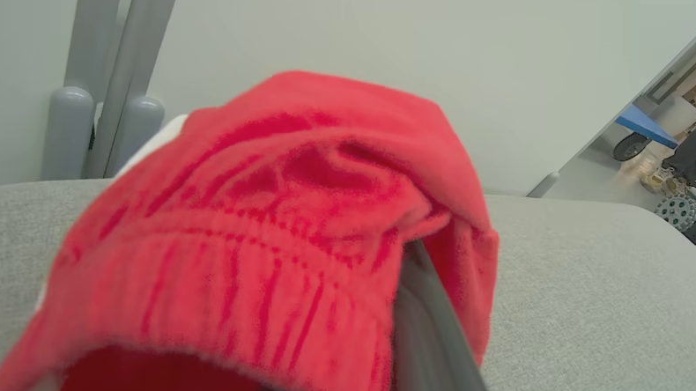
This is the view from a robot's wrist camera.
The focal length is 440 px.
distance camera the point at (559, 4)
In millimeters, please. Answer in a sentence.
From the lens, the point at (559, 4) is about 605 millimeters away.
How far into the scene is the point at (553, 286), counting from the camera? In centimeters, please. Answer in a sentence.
The point at (553, 286) is at a depth of 36.9 centimeters.
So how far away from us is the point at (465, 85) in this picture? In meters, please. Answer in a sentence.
Measured from the camera, the point at (465, 85) is 0.664 meters away.
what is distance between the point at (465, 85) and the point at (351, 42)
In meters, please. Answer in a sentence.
Measured point to point, the point at (465, 85) and the point at (351, 42) are 0.230 meters apart.
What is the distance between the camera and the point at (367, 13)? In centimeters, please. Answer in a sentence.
The point at (367, 13) lies at roughly 49.7 centimeters from the camera.
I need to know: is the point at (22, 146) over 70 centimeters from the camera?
no
